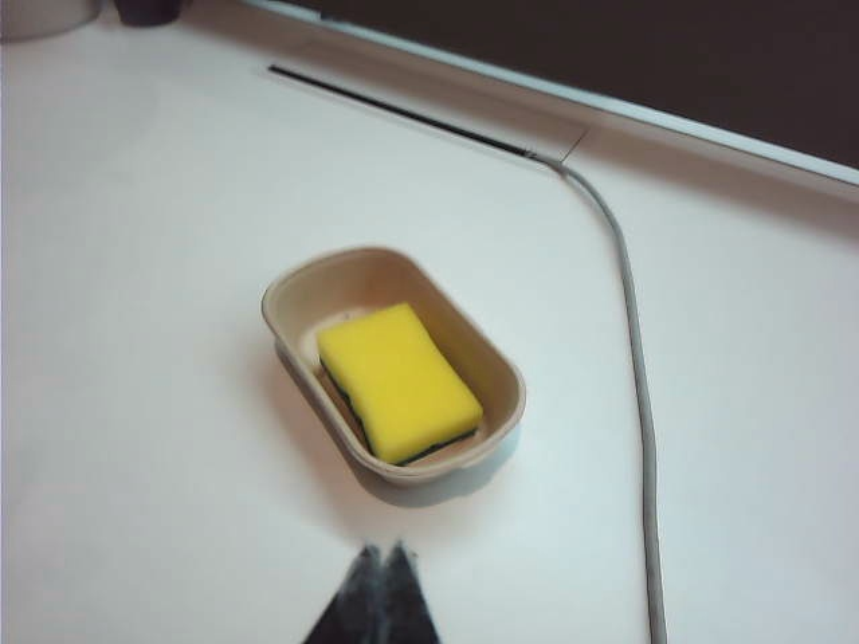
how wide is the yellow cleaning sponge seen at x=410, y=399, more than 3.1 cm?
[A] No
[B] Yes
[B] Yes
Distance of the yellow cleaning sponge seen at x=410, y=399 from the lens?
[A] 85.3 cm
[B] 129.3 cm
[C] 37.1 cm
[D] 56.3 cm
[C] 37.1 cm
